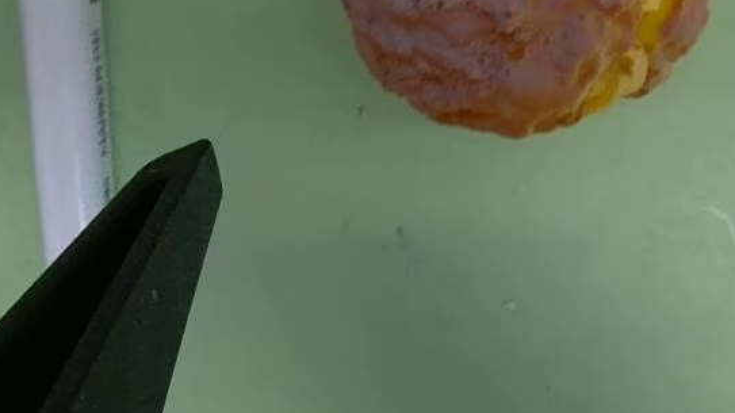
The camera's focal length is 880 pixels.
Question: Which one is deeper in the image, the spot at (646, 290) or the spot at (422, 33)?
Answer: spot at (646, 290)

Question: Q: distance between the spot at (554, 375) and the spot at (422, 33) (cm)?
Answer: 10.6

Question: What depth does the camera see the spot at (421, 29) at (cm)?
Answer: 14.9

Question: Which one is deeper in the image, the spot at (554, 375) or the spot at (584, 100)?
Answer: spot at (554, 375)

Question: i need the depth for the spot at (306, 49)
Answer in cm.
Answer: 20.6

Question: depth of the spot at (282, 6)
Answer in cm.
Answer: 20.5

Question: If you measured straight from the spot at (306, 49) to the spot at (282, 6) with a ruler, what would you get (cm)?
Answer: 1.1

